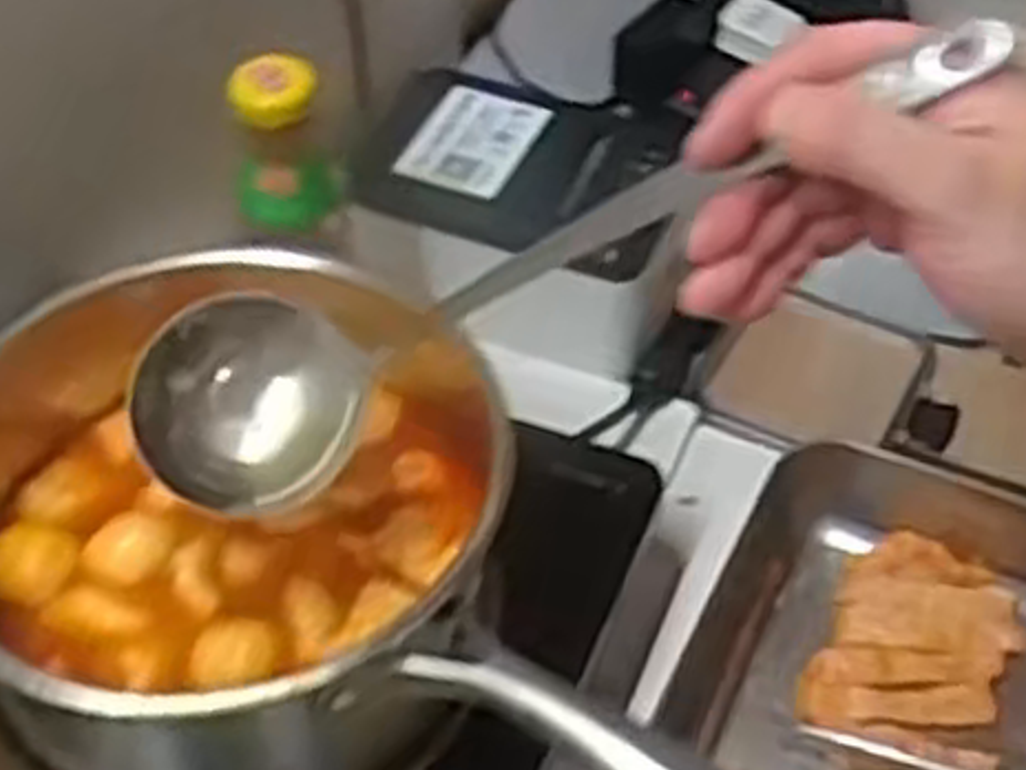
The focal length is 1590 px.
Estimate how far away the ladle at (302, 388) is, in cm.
46.5
